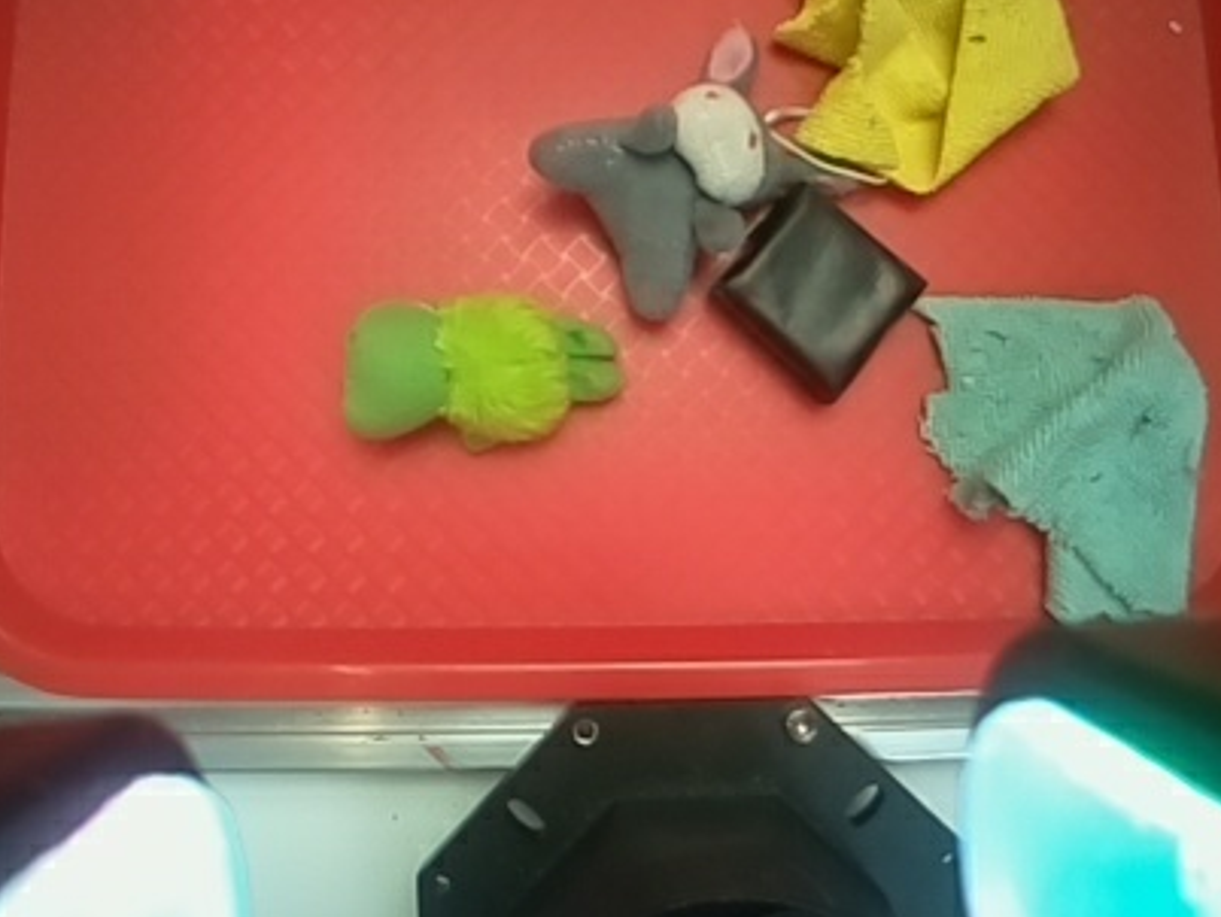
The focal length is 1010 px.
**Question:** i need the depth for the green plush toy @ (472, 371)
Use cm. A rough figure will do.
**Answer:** 27 centimetres

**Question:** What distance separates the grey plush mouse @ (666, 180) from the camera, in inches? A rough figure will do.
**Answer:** 11 inches

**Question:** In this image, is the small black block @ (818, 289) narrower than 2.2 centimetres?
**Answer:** no

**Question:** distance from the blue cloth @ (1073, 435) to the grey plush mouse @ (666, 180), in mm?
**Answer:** 136 millimetres

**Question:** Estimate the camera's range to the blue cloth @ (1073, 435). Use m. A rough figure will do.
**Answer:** 0.28 metres

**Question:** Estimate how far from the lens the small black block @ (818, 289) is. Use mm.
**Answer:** 280 millimetres

